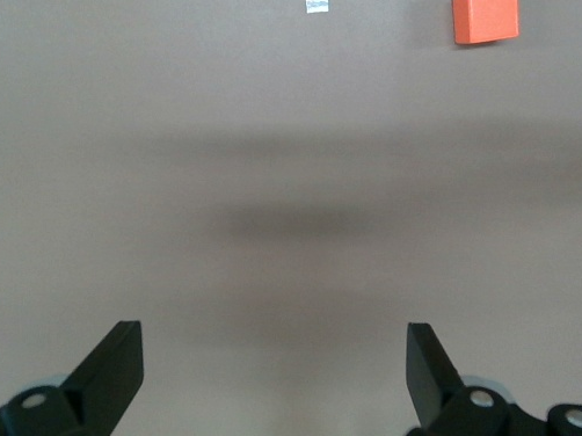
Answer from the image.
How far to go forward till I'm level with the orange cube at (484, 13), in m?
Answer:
0.299m
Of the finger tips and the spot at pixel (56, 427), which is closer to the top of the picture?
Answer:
the finger tips
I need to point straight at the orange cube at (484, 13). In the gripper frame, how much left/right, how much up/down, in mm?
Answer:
right by 189mm and up by 186mm
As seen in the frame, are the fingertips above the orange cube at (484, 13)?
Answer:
no
